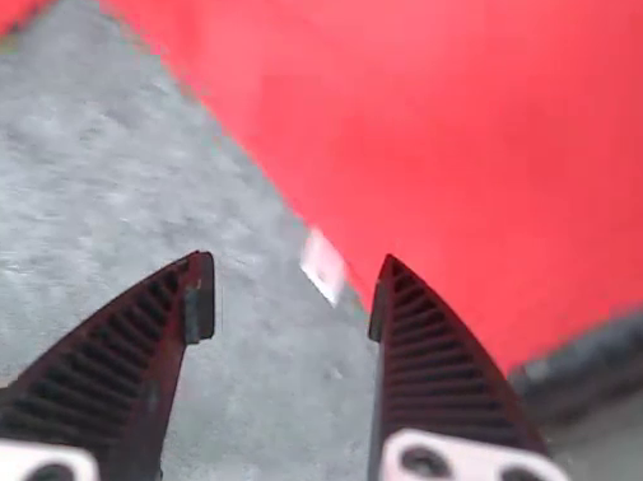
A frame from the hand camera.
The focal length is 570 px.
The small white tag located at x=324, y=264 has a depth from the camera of 0.200 metres.
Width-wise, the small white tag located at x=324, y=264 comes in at 0.014 metres.
